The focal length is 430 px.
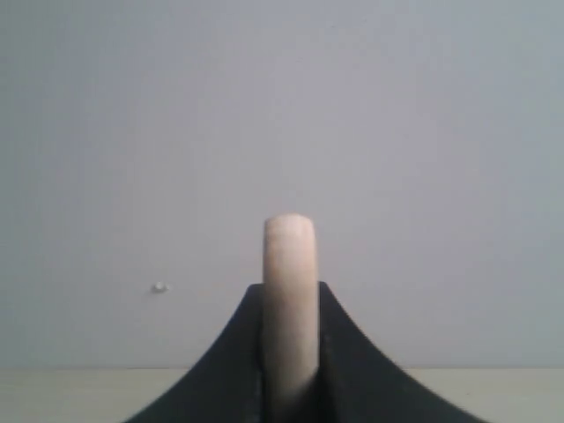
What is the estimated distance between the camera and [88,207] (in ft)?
2.057

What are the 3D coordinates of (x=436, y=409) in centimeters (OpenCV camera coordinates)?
(2.3, 3.2, 6.5)

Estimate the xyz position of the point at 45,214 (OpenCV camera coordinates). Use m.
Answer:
(-0.349, 0.030, 0.651)

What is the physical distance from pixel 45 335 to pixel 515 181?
707mm

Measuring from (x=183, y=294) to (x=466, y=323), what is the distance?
36.5 cm

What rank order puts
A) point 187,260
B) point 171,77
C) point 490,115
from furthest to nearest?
1. point 187,260
2. point 171,77
3. point 490,115

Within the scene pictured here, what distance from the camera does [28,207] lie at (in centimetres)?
65.8

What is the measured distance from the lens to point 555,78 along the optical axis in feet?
1.352

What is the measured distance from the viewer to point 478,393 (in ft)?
1.533

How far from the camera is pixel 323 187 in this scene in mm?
515

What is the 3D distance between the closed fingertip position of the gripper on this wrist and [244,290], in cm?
47.2

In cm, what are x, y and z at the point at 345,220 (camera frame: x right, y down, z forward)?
(7.8, 3.1, 51.6)

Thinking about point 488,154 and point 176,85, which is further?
point 176,85

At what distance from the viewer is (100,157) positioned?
604 mm

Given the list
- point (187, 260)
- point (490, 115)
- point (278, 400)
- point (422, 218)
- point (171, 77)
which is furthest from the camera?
point (187, 260)

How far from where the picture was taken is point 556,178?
44.0 cm

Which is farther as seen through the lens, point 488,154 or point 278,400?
point 488,154

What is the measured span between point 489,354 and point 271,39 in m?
0.436

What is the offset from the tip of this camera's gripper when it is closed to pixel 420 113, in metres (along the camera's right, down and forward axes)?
(0.147, -0.120, 0.341)

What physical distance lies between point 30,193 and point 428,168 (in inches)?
22.13

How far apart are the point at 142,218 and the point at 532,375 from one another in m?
0.511

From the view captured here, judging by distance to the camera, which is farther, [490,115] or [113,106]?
[113,106]

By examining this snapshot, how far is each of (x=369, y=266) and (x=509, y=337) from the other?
17.0 cm

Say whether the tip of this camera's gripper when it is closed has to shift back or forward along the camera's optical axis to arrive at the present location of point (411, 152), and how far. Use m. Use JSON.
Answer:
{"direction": "forward", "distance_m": 0.355}

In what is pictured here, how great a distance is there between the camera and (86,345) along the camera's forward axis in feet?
2.228

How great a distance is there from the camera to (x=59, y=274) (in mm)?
667

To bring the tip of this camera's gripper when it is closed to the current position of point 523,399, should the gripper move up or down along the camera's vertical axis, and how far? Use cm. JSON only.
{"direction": "down", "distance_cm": 17.5}
